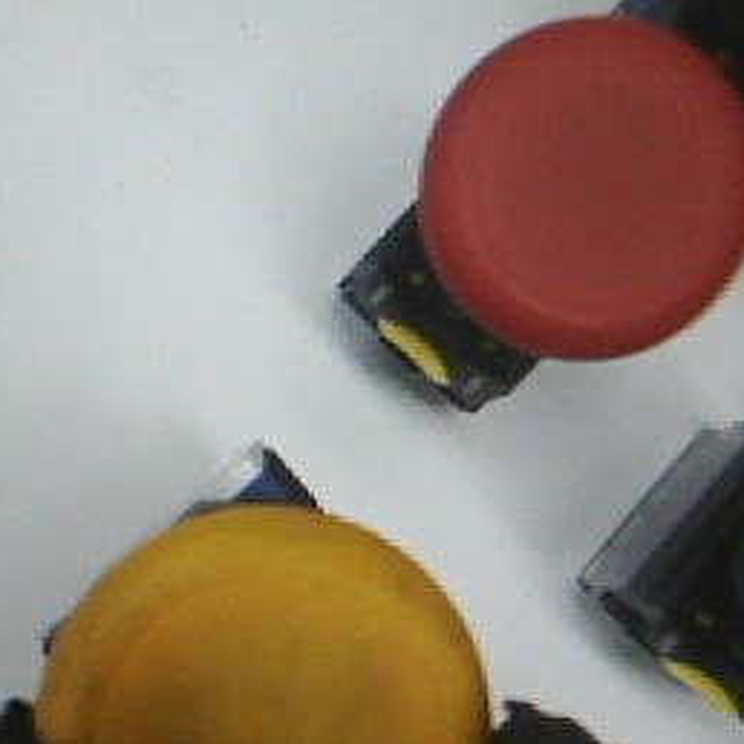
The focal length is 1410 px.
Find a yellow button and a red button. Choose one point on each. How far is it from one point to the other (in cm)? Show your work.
Yellow button: pixel (266, 687), depth ~ 11.7 cm
Red button: pixel (592, 168), depth ~ 16.0 cm
Gap in the image plane ~ 6.4 cm
Depth gap = 16.0 - 11.7 = 4.3 cm
Distance = sqrt(gap in the image plane**2 + depth gap**2) = sqrt(6.4**2 + 4.3**2) = 7.7 cm
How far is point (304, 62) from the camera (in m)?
0.233
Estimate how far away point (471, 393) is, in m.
0.196
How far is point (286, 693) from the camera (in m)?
0.117
